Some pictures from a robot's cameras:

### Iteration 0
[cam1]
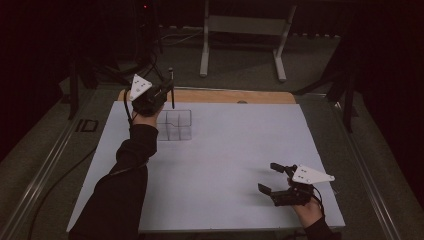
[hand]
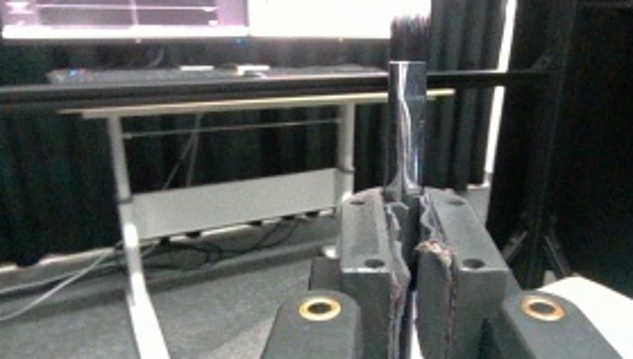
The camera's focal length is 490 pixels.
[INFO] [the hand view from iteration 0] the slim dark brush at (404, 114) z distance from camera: 0.1 m.

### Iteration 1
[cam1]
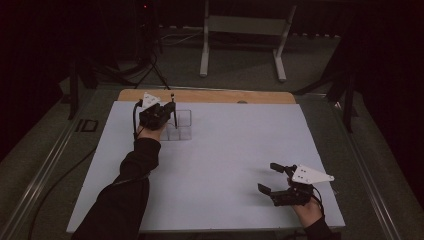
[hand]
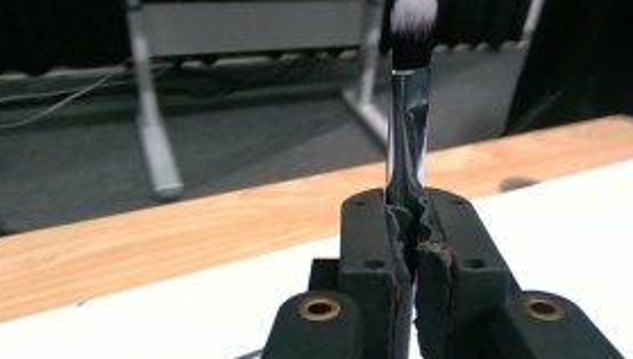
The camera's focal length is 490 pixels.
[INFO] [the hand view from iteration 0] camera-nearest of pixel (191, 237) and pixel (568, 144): Pixel (568, 144).
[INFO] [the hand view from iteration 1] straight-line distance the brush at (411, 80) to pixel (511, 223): 0.3 m.
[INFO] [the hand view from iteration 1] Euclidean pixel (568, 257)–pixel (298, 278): 0.2 m.
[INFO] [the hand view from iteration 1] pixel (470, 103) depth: 2.0 m.
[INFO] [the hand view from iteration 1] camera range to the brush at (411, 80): 0.1 m.
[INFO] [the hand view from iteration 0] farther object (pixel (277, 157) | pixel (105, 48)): Pixel (277, 157).
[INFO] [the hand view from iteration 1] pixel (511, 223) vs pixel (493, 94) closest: Pixel (511, 223).
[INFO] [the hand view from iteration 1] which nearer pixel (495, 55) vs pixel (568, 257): Pixel (568, 257).
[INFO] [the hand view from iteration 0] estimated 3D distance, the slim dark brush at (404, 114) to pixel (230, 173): 1.9 m.
